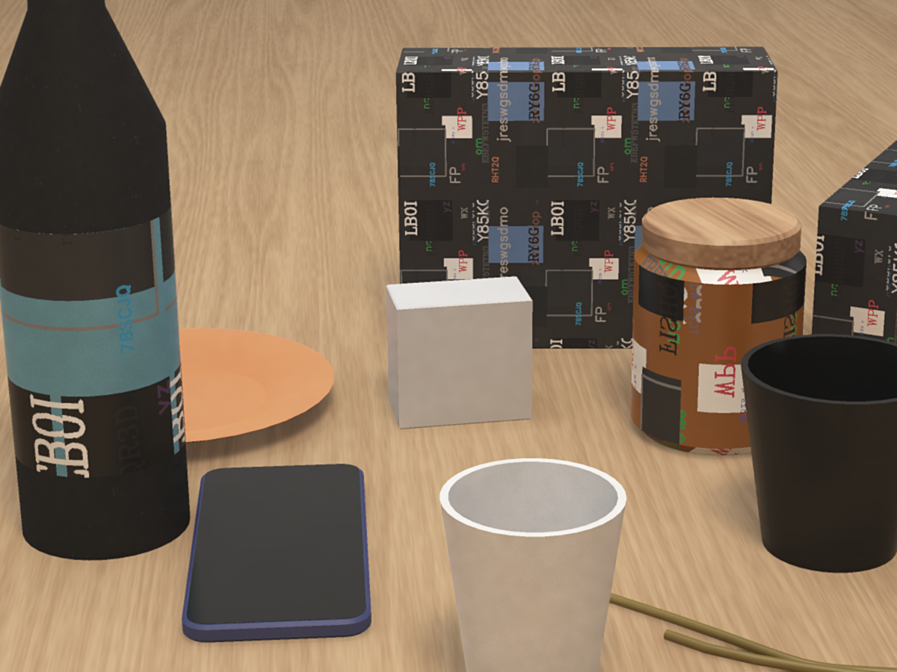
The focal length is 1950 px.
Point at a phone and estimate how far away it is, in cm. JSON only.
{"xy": [279, 555], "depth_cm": 84.1}
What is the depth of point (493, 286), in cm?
100.0
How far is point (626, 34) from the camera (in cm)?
194.5
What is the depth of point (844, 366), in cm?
87.5
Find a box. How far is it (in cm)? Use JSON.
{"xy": [569, 166], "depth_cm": 106.4}
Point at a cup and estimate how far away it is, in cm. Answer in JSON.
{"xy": [824, 449], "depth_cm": 81.0}
